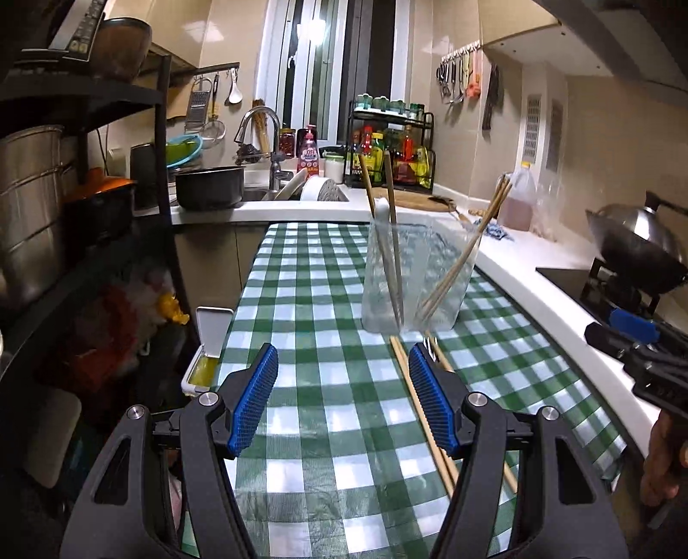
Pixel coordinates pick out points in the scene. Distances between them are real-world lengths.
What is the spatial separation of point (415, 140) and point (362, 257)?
3.049 feet

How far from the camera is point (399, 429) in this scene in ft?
0.730

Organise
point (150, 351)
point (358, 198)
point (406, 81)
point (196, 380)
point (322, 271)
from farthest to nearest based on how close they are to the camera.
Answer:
point (406, 81)
point (358, 198)
point (196, 380)
point (150, 351)
point (322, 271)

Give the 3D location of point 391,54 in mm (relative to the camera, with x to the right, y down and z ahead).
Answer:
(250, -1206, 1019)

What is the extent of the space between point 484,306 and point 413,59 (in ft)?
4.292

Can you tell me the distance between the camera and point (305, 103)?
3.731 feet

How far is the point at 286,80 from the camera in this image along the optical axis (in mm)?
1070

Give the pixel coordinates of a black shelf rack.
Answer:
(82, 149)

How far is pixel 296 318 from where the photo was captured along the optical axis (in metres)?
0.368

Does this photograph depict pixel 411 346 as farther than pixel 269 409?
Yes

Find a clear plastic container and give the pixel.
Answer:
(419, 275)

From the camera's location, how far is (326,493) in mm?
161

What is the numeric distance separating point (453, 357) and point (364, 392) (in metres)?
0.133

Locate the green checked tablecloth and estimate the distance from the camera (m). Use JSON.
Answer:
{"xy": [310, 310], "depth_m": 0.388}

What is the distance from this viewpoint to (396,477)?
176 mm

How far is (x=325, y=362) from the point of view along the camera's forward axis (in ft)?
0.980

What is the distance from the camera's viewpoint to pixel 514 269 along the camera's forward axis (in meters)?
0.455

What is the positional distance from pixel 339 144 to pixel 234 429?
139.7 centimetres

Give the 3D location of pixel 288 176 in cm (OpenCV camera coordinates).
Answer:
(-23.7, -43.5, 104.1)

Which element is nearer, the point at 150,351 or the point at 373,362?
the point at 373,362
